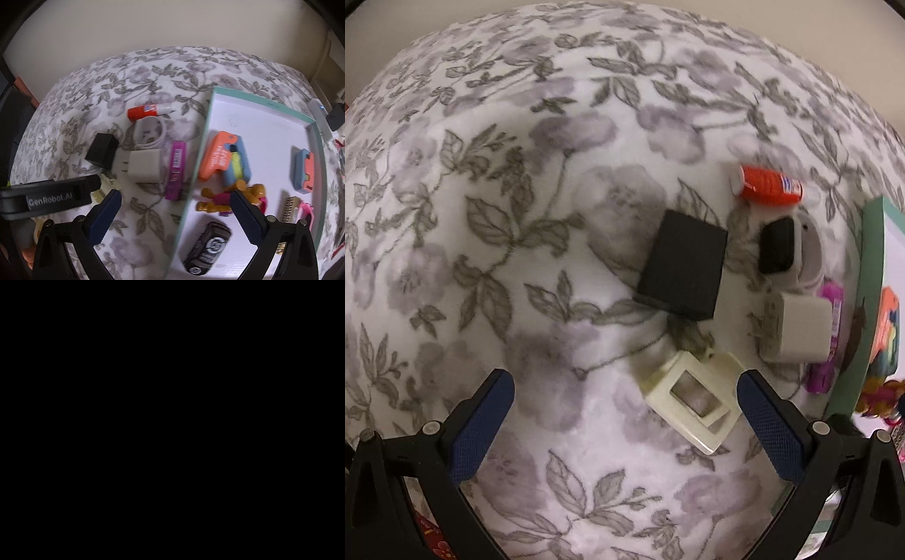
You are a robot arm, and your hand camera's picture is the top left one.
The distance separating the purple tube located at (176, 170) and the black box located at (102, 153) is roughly 11.0 centimetres.
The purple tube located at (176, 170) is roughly 2.0 centimetres across.
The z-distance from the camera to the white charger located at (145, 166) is 15.9 centimetres.
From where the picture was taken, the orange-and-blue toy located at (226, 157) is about 15.2 centimetres away.
